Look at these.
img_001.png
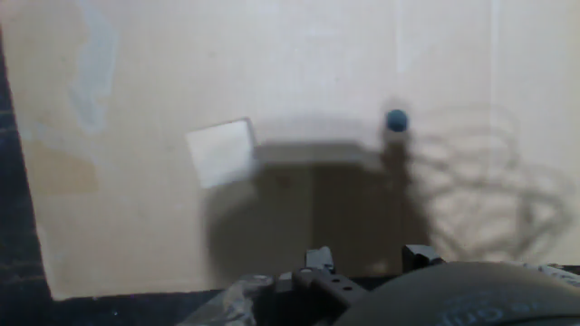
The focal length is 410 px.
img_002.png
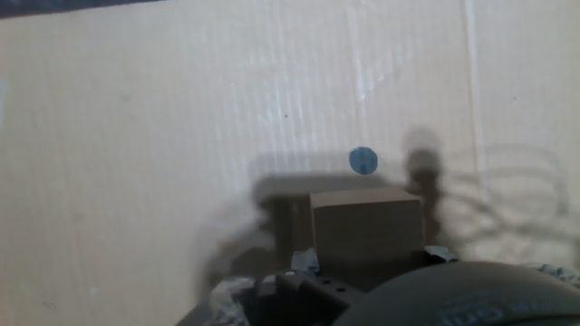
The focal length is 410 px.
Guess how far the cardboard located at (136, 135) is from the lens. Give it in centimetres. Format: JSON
{"result_cm": 30.0}
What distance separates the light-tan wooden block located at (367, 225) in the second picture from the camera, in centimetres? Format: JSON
{"result_cm": 17.0}
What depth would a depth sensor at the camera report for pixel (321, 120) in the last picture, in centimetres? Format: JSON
{"result_cm": 30.7}
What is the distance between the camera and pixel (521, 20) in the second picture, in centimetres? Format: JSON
{"result_cm": 30.7}
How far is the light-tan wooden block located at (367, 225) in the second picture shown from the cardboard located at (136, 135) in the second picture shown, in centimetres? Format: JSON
{"result_cm": 20.1}
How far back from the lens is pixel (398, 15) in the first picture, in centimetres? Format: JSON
{"result_cm": 37.1}
